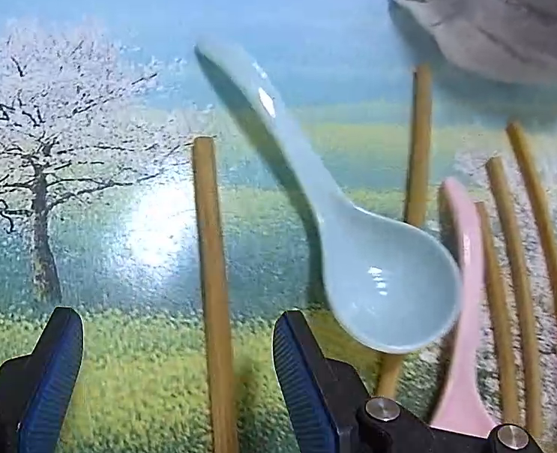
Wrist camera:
Q: Is the spot at pixel <50, 373> nearer to the camera than the spot at pixel <543, 304>, or the other way round?
A: The spot at pixel <50, 373>
Q: Is the spot at pixel <271, 67> nearer to the camera than the spot at pixel <93, 367>, or the other way round?
A: The spot at pixel <93, 367>
Q: Is the spot at pixel <435, 105> nearer to the camera than the spot at pixel <395, 322>, or the other way round?
A: The spot at pixel <395, 322>
Q: Q: distance between the spot at pixel <19, 54> and the spot at pixel <543, 304> (inches)?
A: Approximately 10.8 inches
Q: How far apart are the spot at pixel <50, 373> and the spot at pixel <435, 105> in real space, point to point (inches)?
A: Approximately 8.3 inches
